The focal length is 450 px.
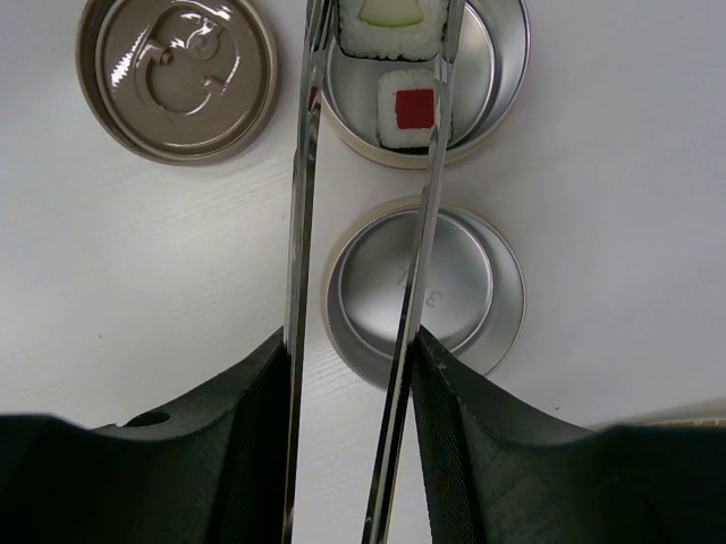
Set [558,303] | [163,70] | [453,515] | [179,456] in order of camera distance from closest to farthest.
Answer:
[179,456]
[453,515]
[163,70]
[558,303]

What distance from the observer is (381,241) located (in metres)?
0.28

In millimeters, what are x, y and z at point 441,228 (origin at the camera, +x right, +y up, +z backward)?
(49, 30, -277)

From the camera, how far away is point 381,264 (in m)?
0.28

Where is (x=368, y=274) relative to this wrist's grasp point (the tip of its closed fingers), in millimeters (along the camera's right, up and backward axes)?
(7, 21, -134)

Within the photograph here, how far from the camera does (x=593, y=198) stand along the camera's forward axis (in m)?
0.28

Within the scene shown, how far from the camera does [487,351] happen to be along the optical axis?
0.26m

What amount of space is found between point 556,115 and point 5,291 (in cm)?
37.4

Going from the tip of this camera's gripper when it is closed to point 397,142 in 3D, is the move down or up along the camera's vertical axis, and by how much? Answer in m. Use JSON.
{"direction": "up", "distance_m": 0.094}

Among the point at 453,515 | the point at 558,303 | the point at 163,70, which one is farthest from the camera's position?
the point at 558,303

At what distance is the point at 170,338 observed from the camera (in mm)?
297

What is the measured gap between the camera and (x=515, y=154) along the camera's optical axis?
0.28 m

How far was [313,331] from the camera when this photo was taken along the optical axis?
0.973 feet

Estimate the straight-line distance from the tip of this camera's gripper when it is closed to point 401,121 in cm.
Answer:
14.3

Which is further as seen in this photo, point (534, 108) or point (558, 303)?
point (558, 303)

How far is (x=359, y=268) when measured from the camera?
281 millimetres

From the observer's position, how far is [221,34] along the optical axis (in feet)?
0.86

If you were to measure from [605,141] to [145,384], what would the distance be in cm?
34.1

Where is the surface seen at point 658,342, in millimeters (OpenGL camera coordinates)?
(200, -45, -297)

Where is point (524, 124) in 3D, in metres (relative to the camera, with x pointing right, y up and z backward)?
(0.100, 0.094, -0.273)

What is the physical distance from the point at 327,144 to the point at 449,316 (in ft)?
0.44

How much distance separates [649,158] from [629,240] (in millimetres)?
53

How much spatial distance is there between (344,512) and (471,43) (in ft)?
1.05

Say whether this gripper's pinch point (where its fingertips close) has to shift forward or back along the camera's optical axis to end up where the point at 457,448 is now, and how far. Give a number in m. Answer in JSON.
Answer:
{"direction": "back", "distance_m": 0.063}

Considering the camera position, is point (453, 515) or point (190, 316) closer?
point (453, 515)

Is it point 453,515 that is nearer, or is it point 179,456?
point 179,456

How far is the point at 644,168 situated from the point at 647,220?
3.3 cm
